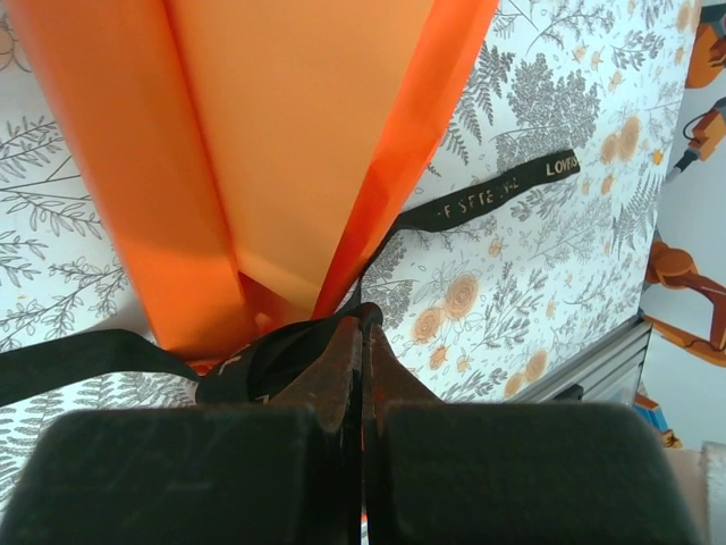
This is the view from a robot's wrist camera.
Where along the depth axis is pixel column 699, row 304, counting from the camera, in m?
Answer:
Around 0.630 m.
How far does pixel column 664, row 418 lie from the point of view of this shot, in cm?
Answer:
Around 71.0 cm.
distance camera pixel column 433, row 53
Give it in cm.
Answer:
Around 18.0 cm.
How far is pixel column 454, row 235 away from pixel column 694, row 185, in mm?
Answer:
Around 468 mm.
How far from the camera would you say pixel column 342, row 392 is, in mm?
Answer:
Around 85 mm.
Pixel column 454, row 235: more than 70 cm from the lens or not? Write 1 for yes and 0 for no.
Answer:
0
